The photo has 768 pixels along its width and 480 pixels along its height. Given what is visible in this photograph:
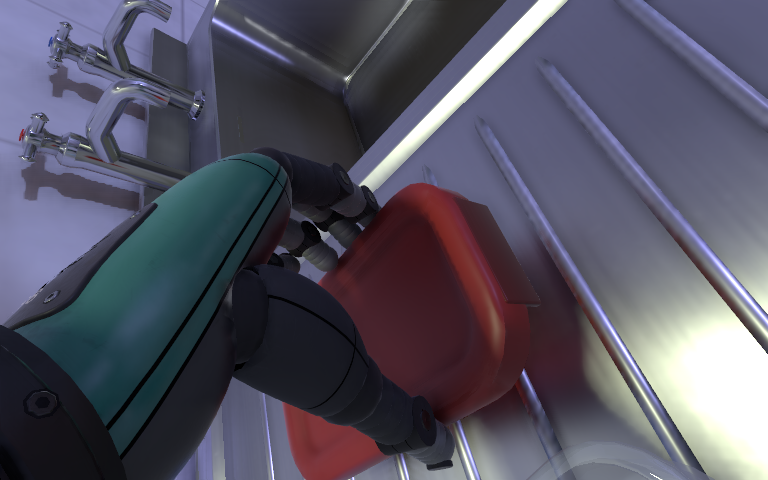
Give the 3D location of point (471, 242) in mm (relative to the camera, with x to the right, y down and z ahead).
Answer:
(33, 1, 160)

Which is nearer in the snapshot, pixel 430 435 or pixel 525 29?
pixel 430 435

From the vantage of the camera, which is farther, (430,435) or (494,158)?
(494,158)

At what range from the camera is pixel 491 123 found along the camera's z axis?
248 mm

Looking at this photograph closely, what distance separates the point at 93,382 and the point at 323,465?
176 mm

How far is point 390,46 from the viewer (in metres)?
0.82

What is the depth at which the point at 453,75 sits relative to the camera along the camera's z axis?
0.887ft

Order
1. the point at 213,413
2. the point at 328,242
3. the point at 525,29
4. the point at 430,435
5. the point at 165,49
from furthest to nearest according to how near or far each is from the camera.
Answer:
the point at 165,49
the point at 328,242
the point at 525,29
the point at 430,435
the point at 213,413

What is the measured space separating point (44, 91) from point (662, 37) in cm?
67.9

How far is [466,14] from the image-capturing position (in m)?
0.69

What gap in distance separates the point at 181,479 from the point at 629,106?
0.45 metres

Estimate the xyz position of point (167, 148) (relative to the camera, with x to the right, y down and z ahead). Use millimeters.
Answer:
(-313, -132, 616)

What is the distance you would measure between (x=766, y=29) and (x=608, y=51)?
5.8 centimetres

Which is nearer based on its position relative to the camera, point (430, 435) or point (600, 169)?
point (430, 435)

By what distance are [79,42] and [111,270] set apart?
76.1 centimetres

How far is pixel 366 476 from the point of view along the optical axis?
0.840ft

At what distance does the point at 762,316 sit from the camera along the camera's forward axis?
143 mm

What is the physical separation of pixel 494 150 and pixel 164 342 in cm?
20.4

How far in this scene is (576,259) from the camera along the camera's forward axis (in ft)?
0.64

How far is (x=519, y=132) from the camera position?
23.2 centimetres

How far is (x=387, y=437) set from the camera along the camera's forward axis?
0.14m

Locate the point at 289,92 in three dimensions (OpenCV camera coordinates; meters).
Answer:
(-0.170, -0.266, 0.768)

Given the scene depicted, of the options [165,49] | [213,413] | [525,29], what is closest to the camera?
[213,413]
